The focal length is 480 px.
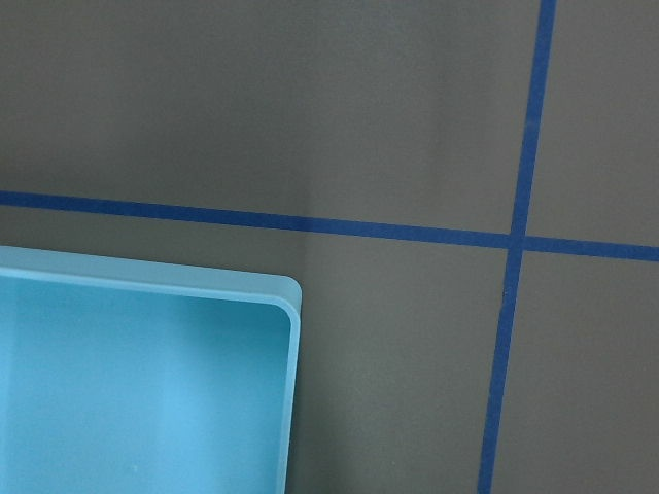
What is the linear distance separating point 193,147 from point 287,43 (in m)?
0.095

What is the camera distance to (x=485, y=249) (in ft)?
1.088

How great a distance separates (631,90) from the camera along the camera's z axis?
0.317 metres

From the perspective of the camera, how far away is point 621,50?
12.36 inches

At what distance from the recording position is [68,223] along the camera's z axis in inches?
13.26

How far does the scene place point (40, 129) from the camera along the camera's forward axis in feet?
1.082

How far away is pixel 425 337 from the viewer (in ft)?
1.115

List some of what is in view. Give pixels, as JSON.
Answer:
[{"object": "bin", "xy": [153, 273]}]

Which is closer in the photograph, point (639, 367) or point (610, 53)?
point (610, 53)

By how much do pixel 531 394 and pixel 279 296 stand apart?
208 millimetres

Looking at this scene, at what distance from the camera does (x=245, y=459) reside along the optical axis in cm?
34.6

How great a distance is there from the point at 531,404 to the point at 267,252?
0.220m

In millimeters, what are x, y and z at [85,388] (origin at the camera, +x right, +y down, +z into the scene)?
(-176, 104, 343)

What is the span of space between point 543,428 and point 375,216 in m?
0.198

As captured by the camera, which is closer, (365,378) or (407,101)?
(407,101)

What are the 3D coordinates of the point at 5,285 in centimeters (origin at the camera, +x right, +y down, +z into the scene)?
(-22.9, 2.9, 33.5)

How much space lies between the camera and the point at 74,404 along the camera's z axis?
0.344 m
